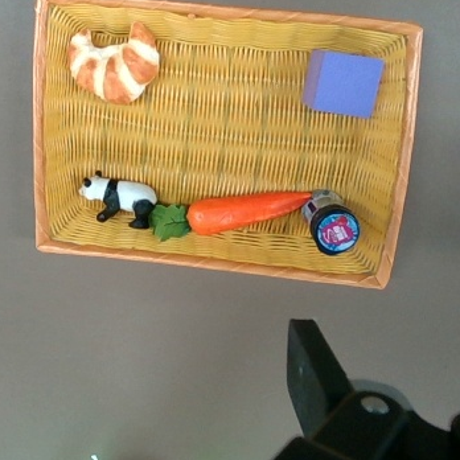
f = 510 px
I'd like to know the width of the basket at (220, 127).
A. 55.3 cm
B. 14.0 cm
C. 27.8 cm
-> C. 27.8 cm
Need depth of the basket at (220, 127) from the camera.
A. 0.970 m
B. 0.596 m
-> B. 0.596 m
